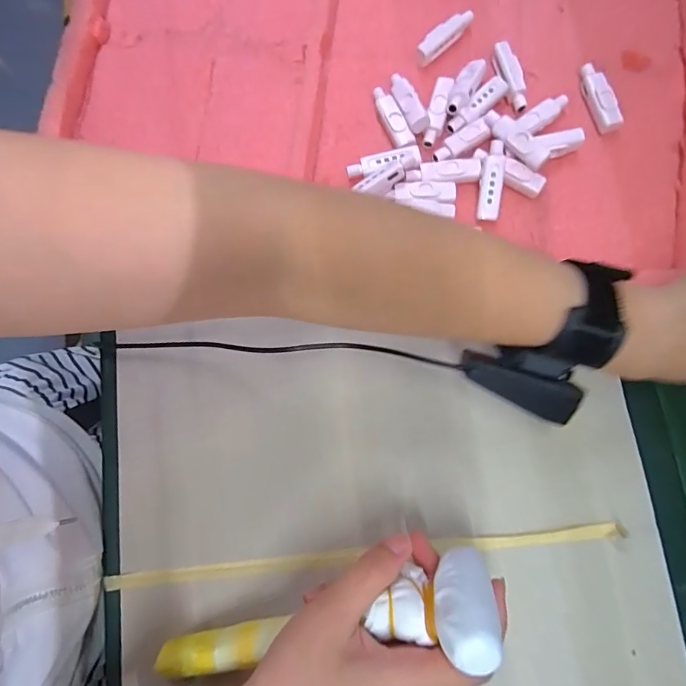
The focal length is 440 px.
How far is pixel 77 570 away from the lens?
287 millimetres

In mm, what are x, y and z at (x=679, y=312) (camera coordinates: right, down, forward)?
(182, -16, 240)

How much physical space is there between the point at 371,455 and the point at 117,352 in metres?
0.20

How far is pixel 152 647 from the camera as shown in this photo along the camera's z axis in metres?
0.30

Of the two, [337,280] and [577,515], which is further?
[577,515]

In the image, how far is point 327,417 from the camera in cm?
32.7

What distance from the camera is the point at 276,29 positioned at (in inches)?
14.73

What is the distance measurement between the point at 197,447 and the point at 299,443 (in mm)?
73

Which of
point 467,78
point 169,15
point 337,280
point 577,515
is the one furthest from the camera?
point 169,15

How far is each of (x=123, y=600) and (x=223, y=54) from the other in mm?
430

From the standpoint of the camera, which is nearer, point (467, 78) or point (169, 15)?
point (467, 78)

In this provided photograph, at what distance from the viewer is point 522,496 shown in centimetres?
31.0

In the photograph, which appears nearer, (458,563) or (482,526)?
(458,563)

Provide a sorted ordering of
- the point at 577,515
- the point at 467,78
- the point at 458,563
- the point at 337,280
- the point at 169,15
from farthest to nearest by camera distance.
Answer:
the point at 169,15 > the point at 467,78 > the point at 577,515 > the point at 458,563 > the point at 337,280

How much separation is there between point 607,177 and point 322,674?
380 millimetres

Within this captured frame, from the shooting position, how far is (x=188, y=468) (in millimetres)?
319

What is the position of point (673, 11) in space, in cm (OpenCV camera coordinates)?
(27.1, -27.2, 36.5)

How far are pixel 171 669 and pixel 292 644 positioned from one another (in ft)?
0.38

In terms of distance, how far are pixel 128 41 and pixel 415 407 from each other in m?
0.39

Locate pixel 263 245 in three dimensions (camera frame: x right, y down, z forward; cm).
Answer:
(-3.3, -4.0, 18.3)

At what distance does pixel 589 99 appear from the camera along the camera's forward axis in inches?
13.52

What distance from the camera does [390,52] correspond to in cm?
36.9

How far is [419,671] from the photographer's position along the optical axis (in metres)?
0.22
